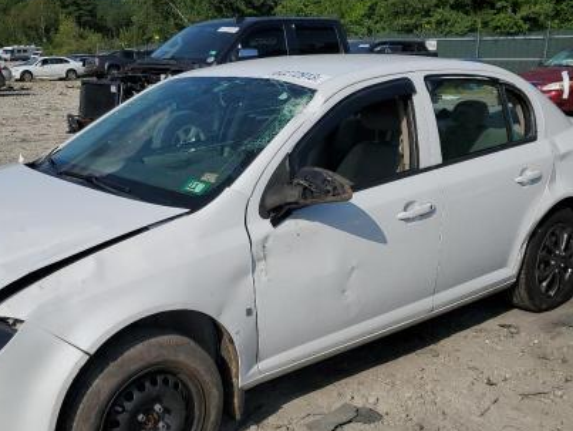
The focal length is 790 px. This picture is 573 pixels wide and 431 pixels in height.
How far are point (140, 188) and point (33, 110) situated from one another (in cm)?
1818

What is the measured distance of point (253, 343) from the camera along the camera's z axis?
3.38 meters

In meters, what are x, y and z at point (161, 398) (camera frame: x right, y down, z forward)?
(-0.50, 0.74, 3.14)

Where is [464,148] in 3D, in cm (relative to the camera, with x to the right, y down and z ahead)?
(96, -36, 441)

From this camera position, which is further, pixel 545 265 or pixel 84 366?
pixel 545 265

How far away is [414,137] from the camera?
13.5 ft

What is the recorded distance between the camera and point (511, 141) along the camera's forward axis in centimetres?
474

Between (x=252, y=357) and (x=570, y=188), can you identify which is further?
(x=570, y=188)

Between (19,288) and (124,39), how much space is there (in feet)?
224

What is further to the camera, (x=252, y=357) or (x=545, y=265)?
(x=545, y=265)

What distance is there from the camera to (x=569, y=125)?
5.26 m

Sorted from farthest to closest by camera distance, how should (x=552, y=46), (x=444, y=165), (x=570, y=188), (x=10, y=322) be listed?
(x=552, y=46) → (x=570, y=188) → (x=444, y=165) → (x=10, y=322)

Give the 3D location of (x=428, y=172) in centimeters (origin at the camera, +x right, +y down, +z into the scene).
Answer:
(72, -22, 412)

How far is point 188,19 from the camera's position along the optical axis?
5361cm

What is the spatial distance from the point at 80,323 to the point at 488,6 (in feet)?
143

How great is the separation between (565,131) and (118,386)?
11.3ft

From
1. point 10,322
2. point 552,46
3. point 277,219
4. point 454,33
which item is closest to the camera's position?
point 10,322

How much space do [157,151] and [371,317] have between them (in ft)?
4.37

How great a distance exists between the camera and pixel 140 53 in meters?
37.4

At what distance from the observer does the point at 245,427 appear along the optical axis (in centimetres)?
371

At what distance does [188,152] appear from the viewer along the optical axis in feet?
12.3

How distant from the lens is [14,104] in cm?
2258

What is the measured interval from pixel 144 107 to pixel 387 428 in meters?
2.13
